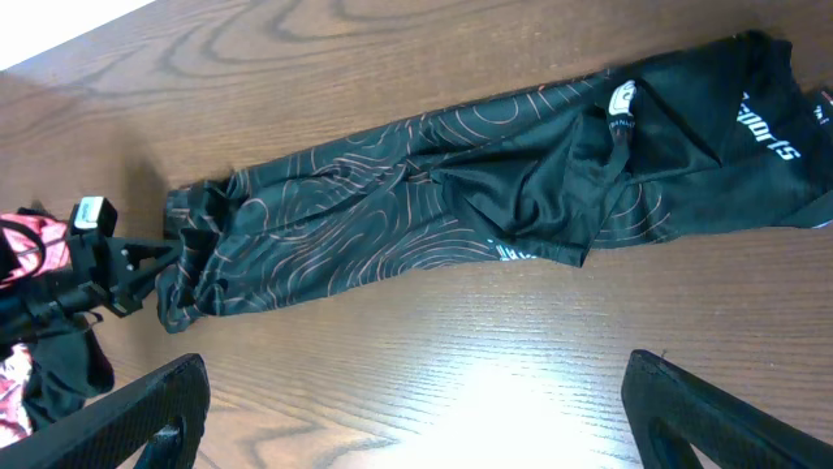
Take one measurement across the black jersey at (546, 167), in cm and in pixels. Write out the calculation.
True size ≈ 61.4 cm
Edges: (167, 230), (819, 123)
Size in the image = √((819 − 167)² + (230 − 123)²) = 661 px
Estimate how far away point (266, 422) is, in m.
0.441
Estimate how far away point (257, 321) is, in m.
0.458
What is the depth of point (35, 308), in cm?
42.8
